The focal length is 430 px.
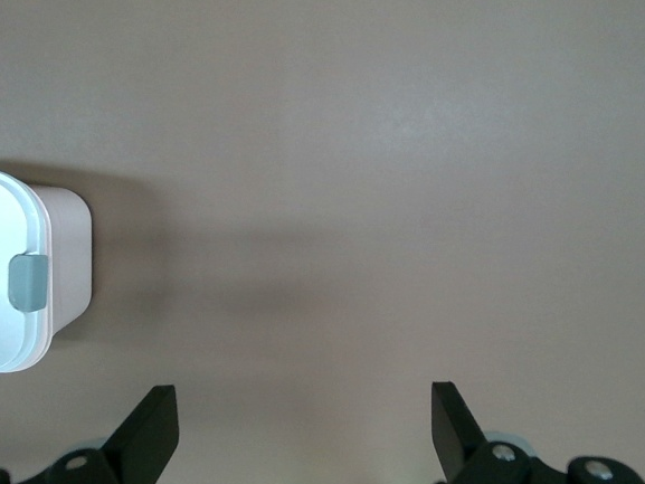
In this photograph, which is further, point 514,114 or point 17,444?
point 17,444

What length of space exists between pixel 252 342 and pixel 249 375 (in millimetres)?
53

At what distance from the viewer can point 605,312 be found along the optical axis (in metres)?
0.622

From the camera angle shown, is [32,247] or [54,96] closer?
[32,247]

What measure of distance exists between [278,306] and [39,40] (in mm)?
502

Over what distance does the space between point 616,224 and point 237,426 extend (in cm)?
64.2

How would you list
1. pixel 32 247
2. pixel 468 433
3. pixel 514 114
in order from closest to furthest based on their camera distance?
pixel 468 433 → pixel 32 247 → pixel 514 114

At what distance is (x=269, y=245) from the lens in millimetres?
634

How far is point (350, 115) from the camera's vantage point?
0.596 metres

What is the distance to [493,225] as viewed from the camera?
610 mm

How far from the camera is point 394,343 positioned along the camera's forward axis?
64.9cm

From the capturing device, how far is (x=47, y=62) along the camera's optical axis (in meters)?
0.605

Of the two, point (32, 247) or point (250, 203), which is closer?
point (32, 247)

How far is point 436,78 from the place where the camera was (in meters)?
0.580

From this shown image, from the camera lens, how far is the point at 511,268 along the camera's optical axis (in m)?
0.619

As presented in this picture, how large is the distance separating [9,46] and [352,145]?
1.635 ft

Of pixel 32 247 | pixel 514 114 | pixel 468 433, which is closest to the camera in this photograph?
pixel 468 433

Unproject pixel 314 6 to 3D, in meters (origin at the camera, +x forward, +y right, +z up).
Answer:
(0.573, -0.010, 0.317)

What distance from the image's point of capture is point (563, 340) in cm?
63.3

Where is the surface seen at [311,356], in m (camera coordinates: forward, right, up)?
(0.660, -0.017, -0.173)

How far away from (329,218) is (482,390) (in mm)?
351

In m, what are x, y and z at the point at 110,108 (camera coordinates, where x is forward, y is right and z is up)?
(0.612, -0.300, 0.188)

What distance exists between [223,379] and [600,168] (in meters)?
0.633
